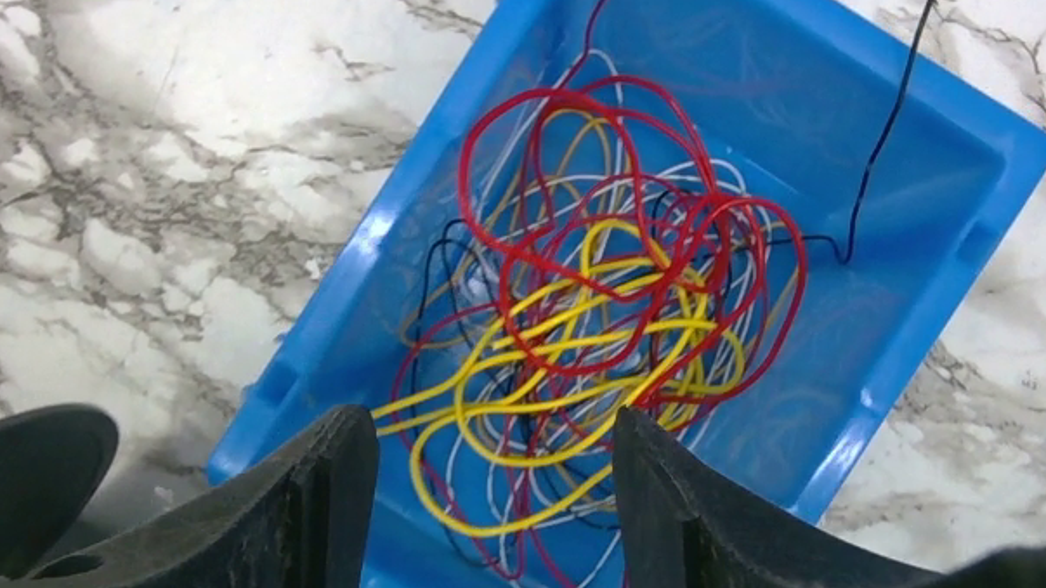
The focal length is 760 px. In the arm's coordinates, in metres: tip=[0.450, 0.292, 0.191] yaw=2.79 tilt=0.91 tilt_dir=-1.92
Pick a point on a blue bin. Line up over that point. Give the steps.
Blue bin: pixel (776, 68)
Going straight down, the gripper lands at: (507, 387)
Gap right in the image ≈ 0.086 m
Gap up in the image ≈ 0.101 m
Image right, in the arm's axes = (cos(yaw), sin(yaw)) = (cos(2.79), sin(2.79)) = (-0.939, 0.344)
Image up, in the arm's axes = (-sin(yaw), cos(yaw)) = (-0.344, -0.939)
Move = gap right * image right + gap up * image up = 0.086 * (-0.939, 0.344) + 0.101 * (-0.344, -0.939) = (-0.115, -0.065) m
New position = tip + move = (0.450, 0.292) + (-0.115, -0.065) = (0.335, 0.227) m
Distance to move = sqrt((-0.115)^2 + (-0.065)^2) = 0.132 m
Lined up to begin with (within 0.02 m)? 0.132 >= 0.02, so no
